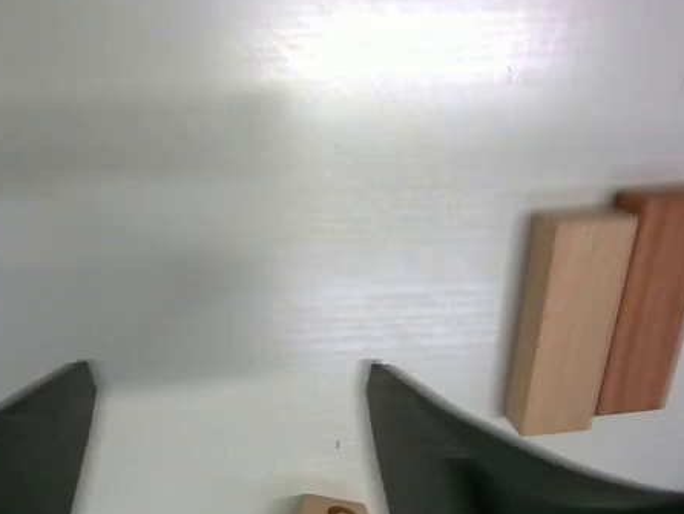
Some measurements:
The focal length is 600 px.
Q: Looking at a transparency of this image from its reverse side, is the reddish bar at pixel 663,299 to the left or right? Answer in JSON.
A: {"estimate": "left"}
Q: To remove the reddish bar at pixel 663,299 from the shot by discarding one half, right or left, which half goes? Answer in JSON.
A: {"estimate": "right"}
